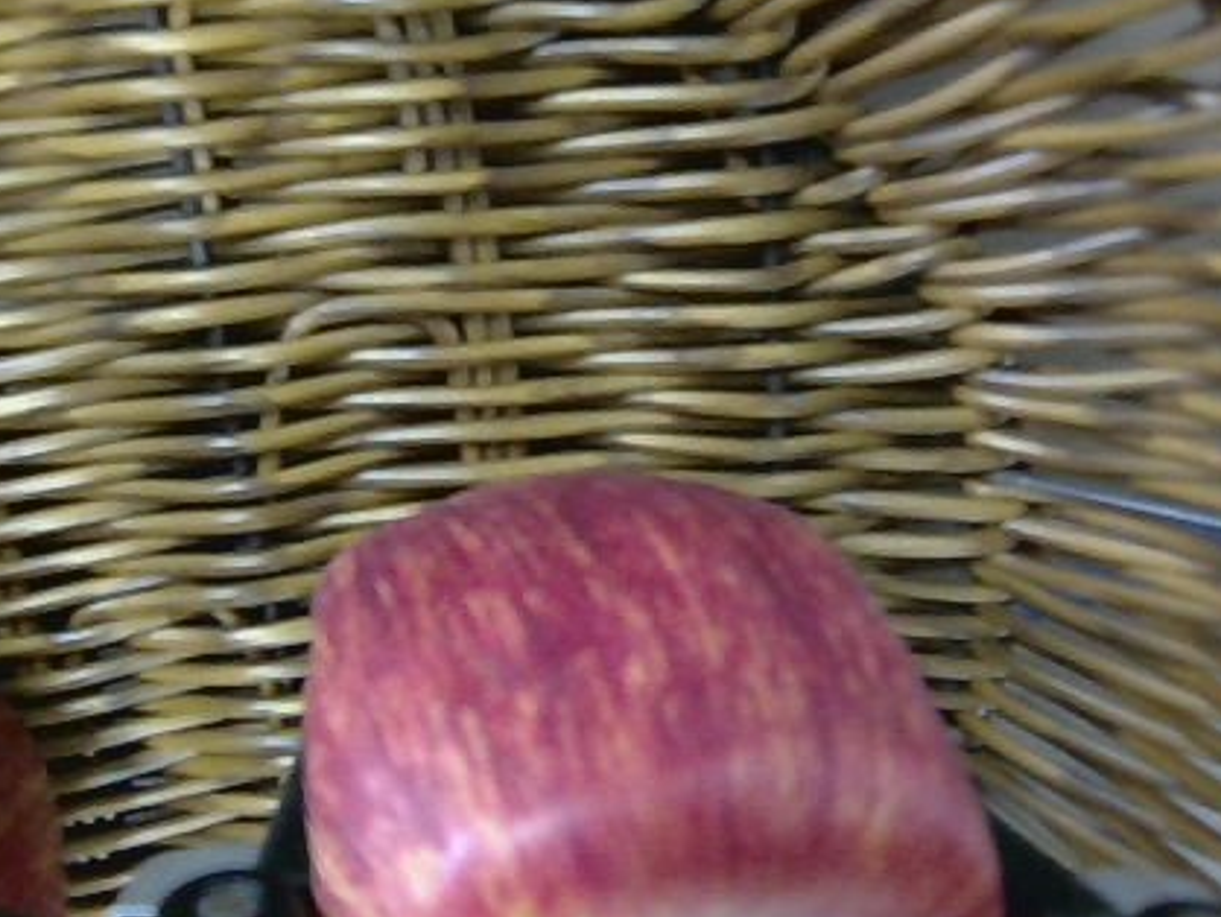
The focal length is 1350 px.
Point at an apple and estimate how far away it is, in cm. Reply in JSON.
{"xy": [638, 781], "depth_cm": 10.4}
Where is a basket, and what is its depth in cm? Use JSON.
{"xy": [165, 109], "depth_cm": 18.2}
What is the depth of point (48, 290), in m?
0.189
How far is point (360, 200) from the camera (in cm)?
18.8
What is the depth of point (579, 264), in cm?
19.0
